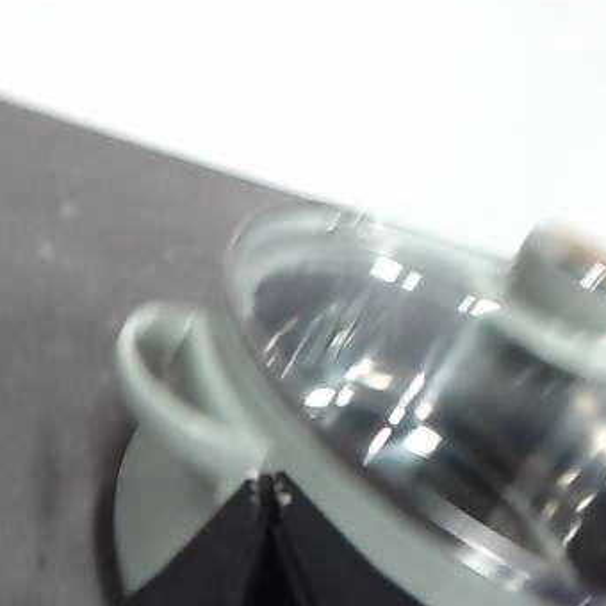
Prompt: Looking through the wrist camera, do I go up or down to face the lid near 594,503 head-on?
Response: Down.

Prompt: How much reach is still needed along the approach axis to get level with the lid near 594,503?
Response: Around 219 mm.

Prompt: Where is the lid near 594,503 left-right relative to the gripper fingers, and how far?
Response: 155 mm right.

